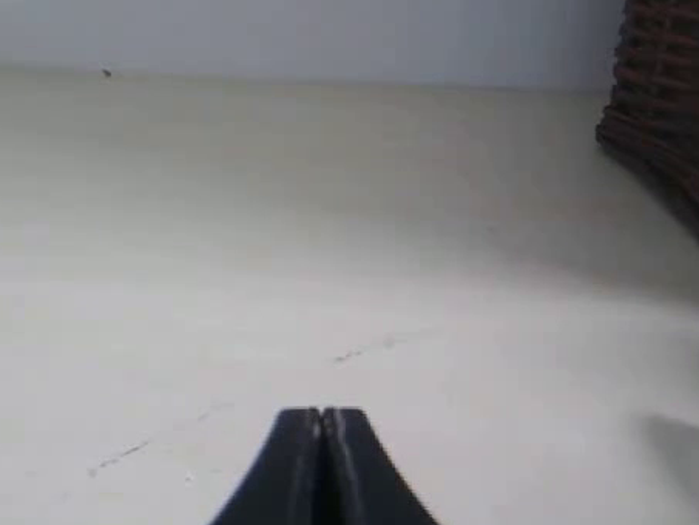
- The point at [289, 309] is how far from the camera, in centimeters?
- 41.3 cm
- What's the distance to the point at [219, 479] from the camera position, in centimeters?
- 31.8 cm
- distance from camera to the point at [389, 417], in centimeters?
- 35.0 cm
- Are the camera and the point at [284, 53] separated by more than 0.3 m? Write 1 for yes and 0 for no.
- 1
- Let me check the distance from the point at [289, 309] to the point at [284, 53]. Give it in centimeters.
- 32.8 cm
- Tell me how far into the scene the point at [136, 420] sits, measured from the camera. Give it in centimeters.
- 34.4 cm
